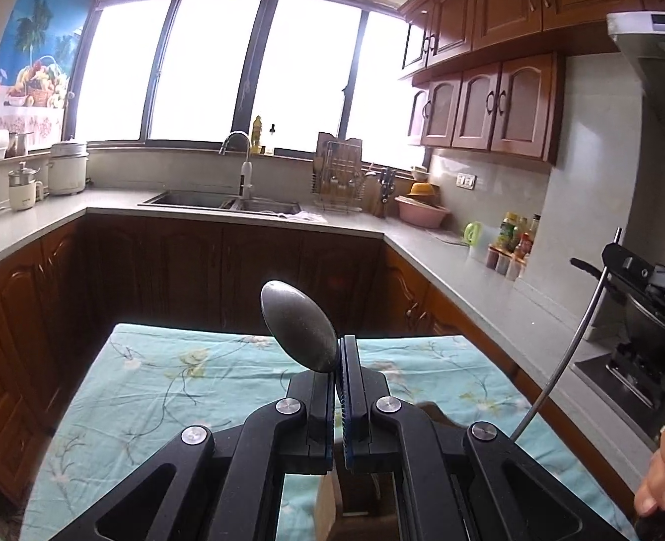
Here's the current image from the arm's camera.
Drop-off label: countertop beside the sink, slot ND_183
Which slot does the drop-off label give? ND_183
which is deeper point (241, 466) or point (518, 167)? point (518, 167)
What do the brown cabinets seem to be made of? Wood
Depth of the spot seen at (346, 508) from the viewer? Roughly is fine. 7 in
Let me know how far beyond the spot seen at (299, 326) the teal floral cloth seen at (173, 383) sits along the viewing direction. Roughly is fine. 12 in
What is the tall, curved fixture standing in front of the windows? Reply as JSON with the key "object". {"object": "faucet"}
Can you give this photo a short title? Robot gripper in a home kitchen
